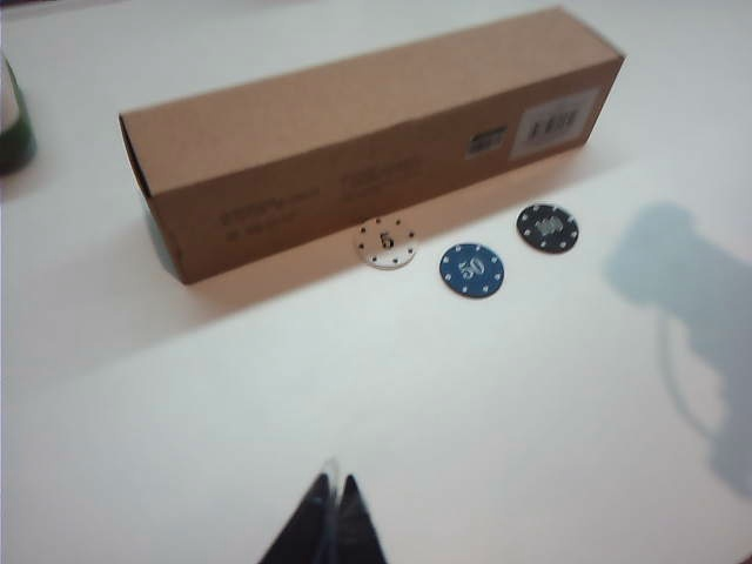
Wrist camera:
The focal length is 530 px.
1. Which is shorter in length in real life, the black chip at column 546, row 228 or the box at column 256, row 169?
The black chip.
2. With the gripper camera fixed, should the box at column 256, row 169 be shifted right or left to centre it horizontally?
Right.
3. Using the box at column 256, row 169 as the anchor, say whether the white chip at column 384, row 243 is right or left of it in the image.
Right.
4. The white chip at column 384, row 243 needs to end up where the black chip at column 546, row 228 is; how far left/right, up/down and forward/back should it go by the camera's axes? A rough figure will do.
Right 4 inches, up 0 inches, forward 1 inch.
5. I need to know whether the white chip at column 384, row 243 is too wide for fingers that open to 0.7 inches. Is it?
Yes.
